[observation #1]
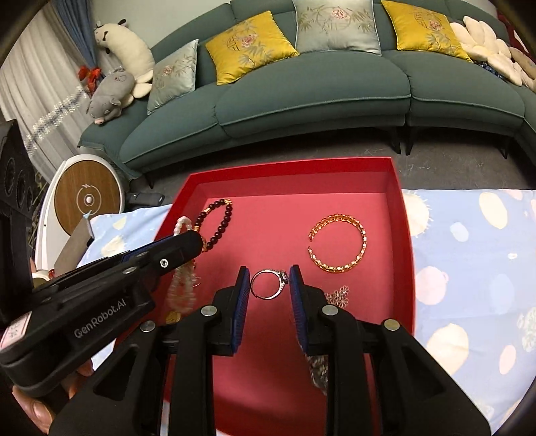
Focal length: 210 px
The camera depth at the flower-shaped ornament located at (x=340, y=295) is 155 millimeters.
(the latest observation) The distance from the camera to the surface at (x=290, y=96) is 576 millimeters.
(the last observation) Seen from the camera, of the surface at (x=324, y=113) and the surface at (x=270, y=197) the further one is the surface at (x=324, y=113).
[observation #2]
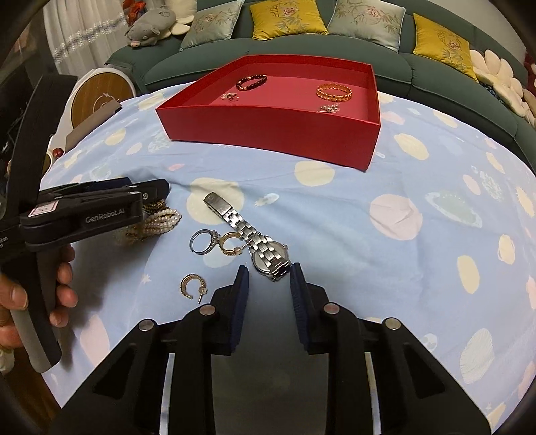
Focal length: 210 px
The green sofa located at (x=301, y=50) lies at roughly 626 millimeters from the camera.
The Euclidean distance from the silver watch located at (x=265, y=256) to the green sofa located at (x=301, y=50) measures 871 millimeters.
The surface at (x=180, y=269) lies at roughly 134 millimeters from the camera.
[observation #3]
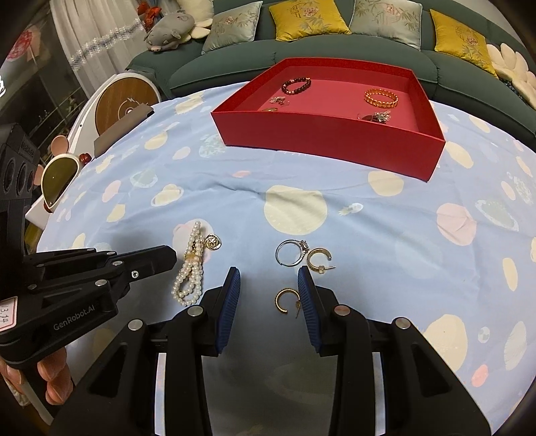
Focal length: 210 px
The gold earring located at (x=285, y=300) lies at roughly 127 millimeters from the camera.
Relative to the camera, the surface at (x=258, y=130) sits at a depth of 202 millimeters.
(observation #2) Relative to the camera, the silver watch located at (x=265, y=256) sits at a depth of 129 millimeters.
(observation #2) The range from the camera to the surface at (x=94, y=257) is 146 millimeters.
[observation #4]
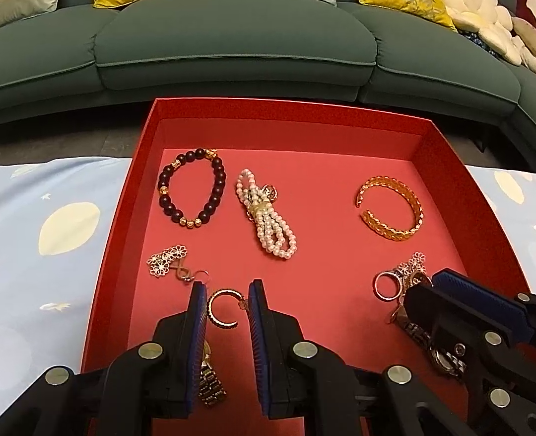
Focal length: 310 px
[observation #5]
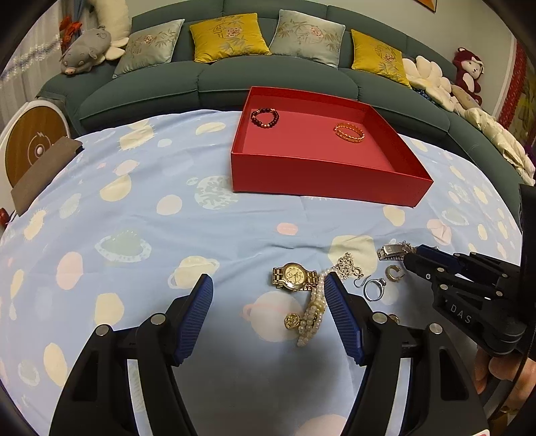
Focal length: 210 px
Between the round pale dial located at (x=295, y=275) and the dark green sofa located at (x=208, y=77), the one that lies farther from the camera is the dark green sofa.
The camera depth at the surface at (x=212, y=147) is 267 millimeters.
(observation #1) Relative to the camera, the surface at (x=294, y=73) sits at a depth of 599 millimeters.
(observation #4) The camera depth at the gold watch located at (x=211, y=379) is 129 millimeters.
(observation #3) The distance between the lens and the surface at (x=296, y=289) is 130 millimeters.
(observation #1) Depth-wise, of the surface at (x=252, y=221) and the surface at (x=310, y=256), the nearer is the surface at (x=310, y=256).
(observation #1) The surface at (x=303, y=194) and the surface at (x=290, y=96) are 499 millimeters apart.
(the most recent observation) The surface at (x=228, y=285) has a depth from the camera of 156 millimeters.
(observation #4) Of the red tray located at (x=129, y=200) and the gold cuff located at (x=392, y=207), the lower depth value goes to the red tray.
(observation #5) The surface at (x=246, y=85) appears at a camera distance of 690 millimeters.
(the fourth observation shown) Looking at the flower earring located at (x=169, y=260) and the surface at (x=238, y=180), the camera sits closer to the flower earring located at (x=169, y=260).
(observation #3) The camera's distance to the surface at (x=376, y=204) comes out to 151 millimeters.
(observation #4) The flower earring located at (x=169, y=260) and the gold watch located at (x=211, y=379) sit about 76 millimeters from each other.
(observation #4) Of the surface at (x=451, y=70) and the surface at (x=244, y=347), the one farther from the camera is the surface at (x=451, y=70).
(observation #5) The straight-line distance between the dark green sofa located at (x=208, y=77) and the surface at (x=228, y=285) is 862 millimeters.
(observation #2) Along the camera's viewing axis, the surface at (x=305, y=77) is 308 millimeters out.
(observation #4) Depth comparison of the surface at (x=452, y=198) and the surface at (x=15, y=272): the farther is the surface at (x=452, y=198).
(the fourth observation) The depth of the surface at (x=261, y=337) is 89 millimeters.
